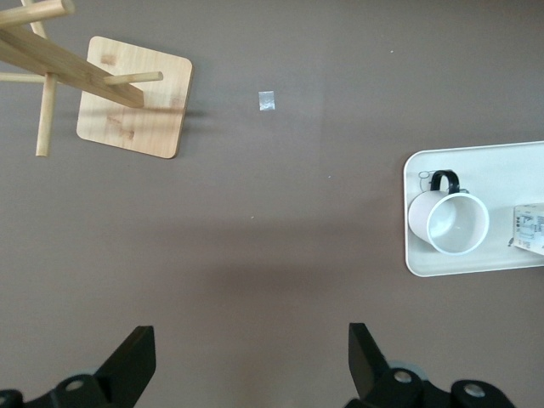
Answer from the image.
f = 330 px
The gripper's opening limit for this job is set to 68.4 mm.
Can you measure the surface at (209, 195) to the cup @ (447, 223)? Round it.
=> Roughly 16 inches
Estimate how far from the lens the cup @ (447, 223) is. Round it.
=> Roughly 22 inches
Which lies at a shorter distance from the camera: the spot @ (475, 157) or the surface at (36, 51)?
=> The surface at (36, 51)
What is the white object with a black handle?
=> A mug
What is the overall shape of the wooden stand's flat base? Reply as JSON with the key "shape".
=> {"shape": "rounded rectangle"}
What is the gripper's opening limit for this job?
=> The gripper's opening limit is 68.4 mm.
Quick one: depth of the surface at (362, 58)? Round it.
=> Roughly 21 inches
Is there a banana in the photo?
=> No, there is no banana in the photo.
